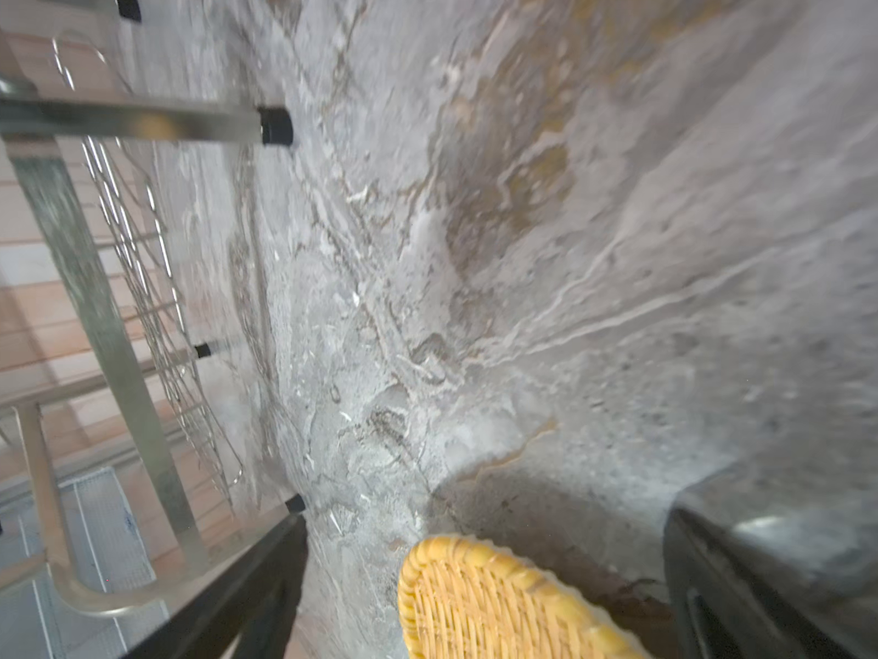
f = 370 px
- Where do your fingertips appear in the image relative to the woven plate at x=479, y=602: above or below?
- The fingertips appear above the woven plate at x=479, y=602 in the image.
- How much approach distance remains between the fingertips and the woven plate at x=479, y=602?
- Close to 10 mm.
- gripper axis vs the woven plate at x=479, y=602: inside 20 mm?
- no
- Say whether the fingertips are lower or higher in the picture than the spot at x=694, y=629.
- In the picture, the fingertips appear higher than the spot at x=694, y=629.
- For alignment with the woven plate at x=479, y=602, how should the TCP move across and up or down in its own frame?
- It's 1 mm left and 48 mm down.
